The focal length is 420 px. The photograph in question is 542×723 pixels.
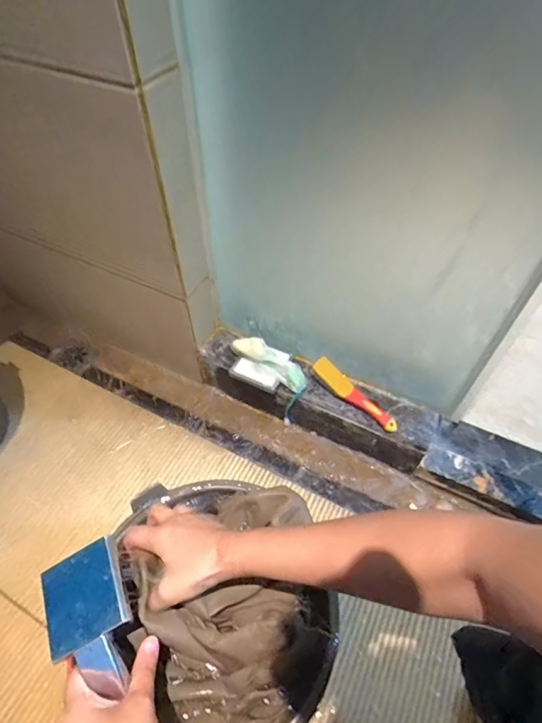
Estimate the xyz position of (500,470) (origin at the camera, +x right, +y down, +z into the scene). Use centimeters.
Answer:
(37.7, 17.9, 68.2)

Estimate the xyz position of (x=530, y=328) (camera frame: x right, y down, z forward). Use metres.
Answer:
(0.504, -0.064, 0.806)

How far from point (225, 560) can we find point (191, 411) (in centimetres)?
43.8

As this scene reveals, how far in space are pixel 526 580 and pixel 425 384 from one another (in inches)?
15.85

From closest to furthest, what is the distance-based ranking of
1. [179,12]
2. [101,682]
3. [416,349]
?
[101,682] < [179,12] < [416,349]

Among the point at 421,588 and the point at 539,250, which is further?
the point at 539,250

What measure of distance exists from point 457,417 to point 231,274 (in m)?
0.477

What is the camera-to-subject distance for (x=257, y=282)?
2.200ft

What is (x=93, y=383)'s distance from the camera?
81.1 centimetres

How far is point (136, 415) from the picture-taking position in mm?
773

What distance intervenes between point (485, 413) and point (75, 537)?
718 millimetres

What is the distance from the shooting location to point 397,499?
68.7cm

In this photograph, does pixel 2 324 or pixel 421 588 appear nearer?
pixel 421 588

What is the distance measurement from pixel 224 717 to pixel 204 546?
6.23 inches

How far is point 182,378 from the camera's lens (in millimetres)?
831

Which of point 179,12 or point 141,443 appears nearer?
point 179,12

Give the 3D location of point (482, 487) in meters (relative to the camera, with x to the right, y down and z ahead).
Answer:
(0.329, 0.195, 0.646)

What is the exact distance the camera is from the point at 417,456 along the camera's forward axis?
2.145 ft

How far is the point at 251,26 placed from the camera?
44.1 cm

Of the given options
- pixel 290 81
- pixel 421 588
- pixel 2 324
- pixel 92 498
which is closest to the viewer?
pixel 421 588

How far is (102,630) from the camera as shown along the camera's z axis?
14.19 inches

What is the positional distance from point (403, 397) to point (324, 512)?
0.739ft

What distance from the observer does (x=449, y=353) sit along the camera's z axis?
0.577 meters
